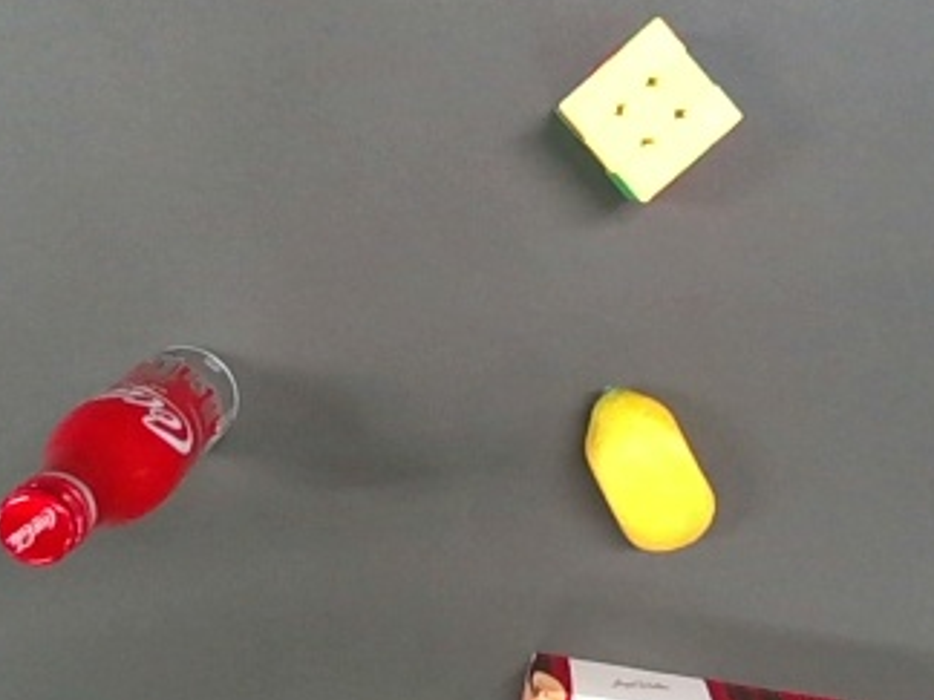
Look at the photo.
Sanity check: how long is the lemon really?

about 82 mm

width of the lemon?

about 47 mm

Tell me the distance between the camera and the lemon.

about 513 mm

